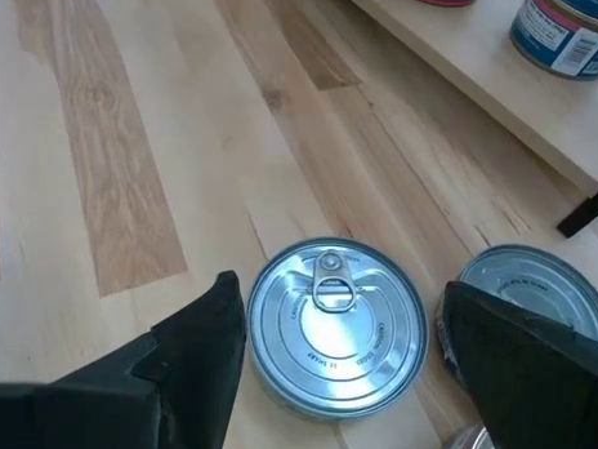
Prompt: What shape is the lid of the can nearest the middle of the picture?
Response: The lid is round.

Prompt: Depth of the shelf at (499, 112) from the viewer? Report lengths in inches.
Response: 10.8 inches from the camera.

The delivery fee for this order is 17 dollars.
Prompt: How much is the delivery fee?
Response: 17 dollars

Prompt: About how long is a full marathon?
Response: A full marathon is about 42.2 kilometres long.

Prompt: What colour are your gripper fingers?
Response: They are black.

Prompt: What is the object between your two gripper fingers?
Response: It is a metal tin can with a pull-tab lid.

